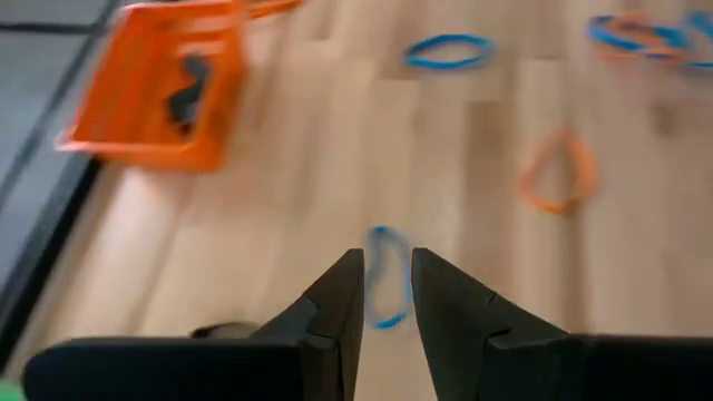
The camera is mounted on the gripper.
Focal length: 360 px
Q: how far are the fingertips from the orange basket near (127, 129)? No need to be exact. Tell me briefly. -> 315 mm away.
